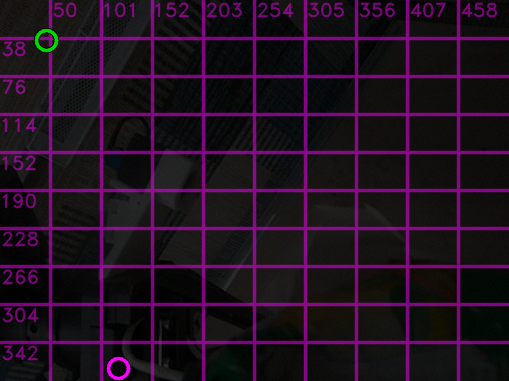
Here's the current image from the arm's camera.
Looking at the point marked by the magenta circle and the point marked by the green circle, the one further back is the point marked by the green circle.
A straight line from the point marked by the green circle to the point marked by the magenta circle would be 42.5 cm long.
